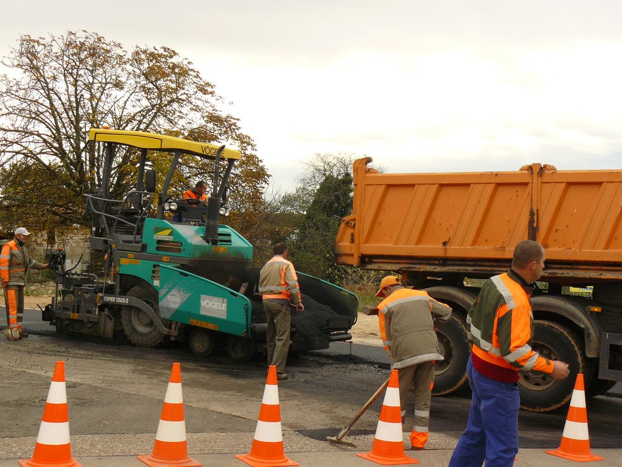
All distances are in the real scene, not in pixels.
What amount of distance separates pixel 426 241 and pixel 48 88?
57.7 ft

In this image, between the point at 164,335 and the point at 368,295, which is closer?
the point at 164,335

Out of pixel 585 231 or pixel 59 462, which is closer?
pixel 59 462

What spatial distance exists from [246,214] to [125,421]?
57.5ft

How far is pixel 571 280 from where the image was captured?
7.71 m

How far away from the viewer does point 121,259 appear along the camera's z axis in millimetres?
10758

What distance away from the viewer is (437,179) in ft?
27.5

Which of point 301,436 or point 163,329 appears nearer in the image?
point 301,436

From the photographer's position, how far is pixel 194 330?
33.3 feet

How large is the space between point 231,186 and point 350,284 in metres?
5.00

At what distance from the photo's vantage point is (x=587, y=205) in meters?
7.50

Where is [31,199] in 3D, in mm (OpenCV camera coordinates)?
(-8453, -1021, 22406)

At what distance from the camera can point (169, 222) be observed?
10555 millimetres

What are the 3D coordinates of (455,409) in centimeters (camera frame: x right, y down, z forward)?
(147, 179, 754)

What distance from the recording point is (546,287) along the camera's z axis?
8219 millimetres

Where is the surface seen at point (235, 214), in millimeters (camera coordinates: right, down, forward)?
(-2362, -598, 23109)

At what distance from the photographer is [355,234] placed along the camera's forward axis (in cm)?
888

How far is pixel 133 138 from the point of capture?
10617 millimetres

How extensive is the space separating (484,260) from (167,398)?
4.41 metres

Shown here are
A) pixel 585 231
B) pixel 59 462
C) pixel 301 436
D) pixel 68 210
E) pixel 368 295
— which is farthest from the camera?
pixel 68 210

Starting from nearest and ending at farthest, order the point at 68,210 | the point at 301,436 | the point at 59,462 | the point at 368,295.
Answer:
the point at 59,462
the point at 301,436
the point at 368,295
the point at 68,210

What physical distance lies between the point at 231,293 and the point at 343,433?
12.1ft

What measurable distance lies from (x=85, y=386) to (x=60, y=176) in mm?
16239
